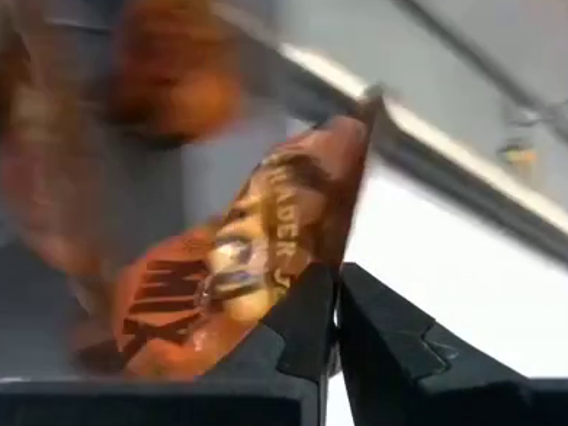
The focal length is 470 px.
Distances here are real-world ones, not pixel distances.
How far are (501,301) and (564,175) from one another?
6.106ft

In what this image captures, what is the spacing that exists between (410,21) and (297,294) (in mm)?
1645

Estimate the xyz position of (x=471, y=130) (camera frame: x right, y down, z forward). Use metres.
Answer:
(0.654, -0.290, 1.625)

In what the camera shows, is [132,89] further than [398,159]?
No

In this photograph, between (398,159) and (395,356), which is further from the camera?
(398,159)

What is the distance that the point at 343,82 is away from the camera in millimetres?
269

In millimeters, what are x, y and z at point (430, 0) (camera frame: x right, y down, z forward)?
(510, -739, 1603)

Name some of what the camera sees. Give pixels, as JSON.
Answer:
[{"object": "orange packet", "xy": [244, 244]}]

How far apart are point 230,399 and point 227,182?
0.653 feet

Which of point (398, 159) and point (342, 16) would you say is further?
point (342, 16)

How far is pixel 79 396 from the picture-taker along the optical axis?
36mm

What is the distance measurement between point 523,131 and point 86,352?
75.57 inches

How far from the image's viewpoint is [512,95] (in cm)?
177.9

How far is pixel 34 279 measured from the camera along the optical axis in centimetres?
18.6

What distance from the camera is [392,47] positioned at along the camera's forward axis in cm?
147.8

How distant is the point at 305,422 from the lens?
0.124 feet

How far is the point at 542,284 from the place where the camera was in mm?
358

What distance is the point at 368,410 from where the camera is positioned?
77 millimetres
